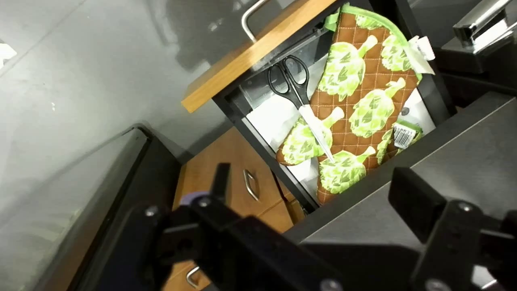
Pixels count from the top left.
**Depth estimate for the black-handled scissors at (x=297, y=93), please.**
42.0 cm

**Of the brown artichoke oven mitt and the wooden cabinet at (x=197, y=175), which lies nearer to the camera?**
the brown artichoke oven mitt

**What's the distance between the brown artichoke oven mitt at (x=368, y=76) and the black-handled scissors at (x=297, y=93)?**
10.2 cm

